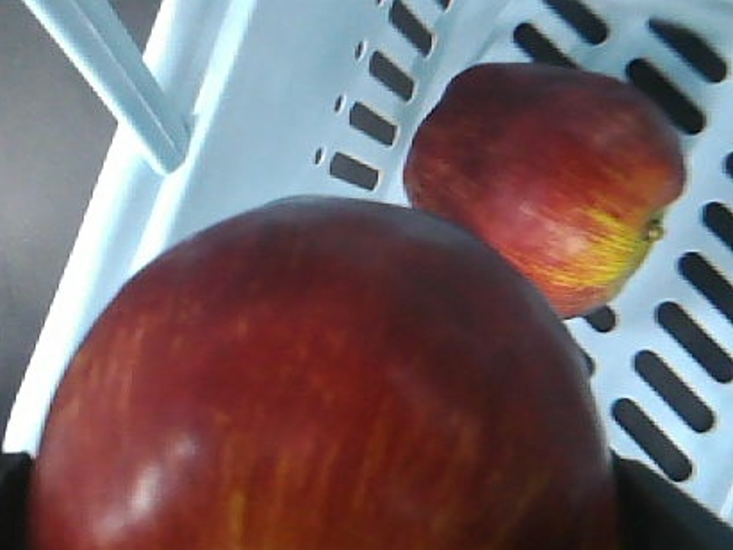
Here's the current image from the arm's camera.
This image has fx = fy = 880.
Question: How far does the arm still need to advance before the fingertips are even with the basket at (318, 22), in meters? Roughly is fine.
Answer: 0.14 meters

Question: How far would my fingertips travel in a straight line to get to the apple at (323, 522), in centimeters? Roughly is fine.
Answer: 4 centimeters

